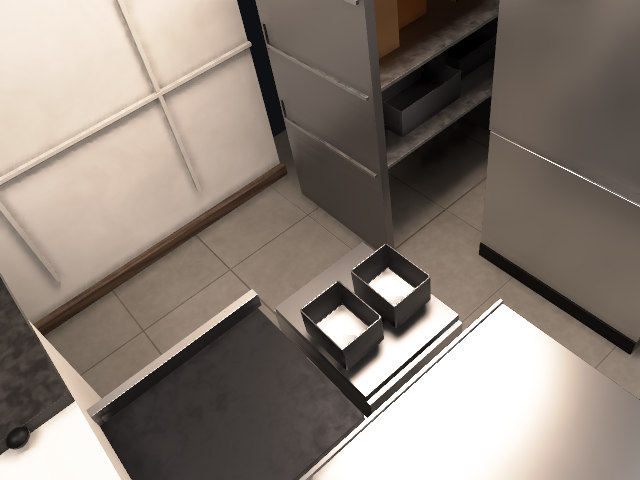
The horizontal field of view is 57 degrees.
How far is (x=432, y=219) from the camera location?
11.456 ft

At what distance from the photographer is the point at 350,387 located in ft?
7.239

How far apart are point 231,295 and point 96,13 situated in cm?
159.5

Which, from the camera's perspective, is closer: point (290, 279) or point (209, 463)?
point (209, 463)

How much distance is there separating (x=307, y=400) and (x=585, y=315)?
1.520 meters

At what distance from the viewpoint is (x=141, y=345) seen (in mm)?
3202

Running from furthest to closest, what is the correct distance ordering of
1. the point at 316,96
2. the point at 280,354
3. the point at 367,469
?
the point at 316,96 → the point at 280,354 → the point at 367,469

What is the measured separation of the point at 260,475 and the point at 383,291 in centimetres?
85.9

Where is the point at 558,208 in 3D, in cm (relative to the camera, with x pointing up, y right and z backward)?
(13.9, 105.0, -257.1)

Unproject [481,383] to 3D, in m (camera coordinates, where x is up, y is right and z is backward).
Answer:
(-0.444, 0.500, -1.807)

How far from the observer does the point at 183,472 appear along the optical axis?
6.663ft

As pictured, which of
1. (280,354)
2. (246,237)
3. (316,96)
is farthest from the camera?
(246,237)

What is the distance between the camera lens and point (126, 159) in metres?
3.173

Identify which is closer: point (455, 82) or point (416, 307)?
point (416, 307)

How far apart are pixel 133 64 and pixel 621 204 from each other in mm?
2324

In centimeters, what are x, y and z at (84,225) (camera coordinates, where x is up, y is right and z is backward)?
(8.0, -129.8, -321.8)

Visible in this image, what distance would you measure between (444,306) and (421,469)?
2.592 feet

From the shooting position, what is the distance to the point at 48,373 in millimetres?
2099

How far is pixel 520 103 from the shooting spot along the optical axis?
240.7 centimetres

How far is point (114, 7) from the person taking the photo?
2.713 m

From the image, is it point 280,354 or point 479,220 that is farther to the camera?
point 479,220

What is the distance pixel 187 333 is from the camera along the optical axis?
3.209 meters

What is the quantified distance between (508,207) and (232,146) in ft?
5.577
